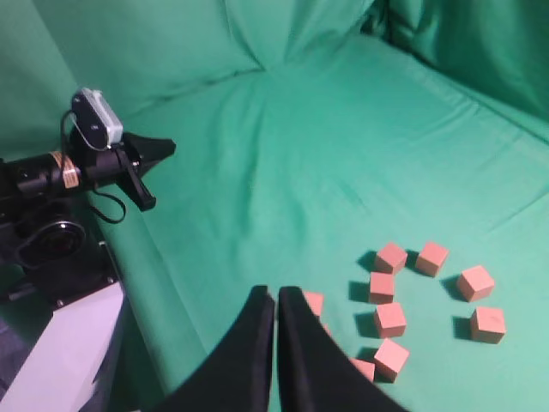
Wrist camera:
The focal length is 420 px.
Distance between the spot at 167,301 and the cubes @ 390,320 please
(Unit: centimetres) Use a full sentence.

From the spot at 167,301 to the cubes @ 390,320 it is 29.1 cm.

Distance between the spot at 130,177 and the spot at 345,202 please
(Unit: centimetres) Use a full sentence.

From the spot at 130,177 to the spot at 345,202 it is 33.2 cm.

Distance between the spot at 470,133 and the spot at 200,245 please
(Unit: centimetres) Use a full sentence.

From the spot at 470,133 to the spot at 200,245 it is 53.4 cm.

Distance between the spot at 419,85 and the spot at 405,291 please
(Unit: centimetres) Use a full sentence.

From the spot at 419,85 to the spot at 405,291 it is 51.2 cm.

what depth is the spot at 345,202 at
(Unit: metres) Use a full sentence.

The estimated depth of the spot at 345,202 from the camera is 0.681 m.

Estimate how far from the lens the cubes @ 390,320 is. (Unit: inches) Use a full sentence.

In camera coordinates, the cubes @ 390,320 has a depth of 19.9 in.

